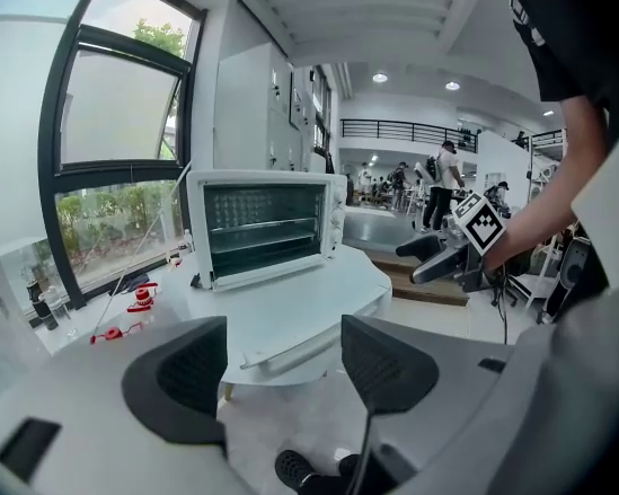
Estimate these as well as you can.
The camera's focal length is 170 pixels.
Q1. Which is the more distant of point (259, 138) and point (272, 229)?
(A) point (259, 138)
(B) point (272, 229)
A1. A

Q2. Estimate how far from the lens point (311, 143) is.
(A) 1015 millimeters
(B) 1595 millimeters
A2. B

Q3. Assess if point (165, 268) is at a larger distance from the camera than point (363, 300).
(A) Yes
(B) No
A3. A

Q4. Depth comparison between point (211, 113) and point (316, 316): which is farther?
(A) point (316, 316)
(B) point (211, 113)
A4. B

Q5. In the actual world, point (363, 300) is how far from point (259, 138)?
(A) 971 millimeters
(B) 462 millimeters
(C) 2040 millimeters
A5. A

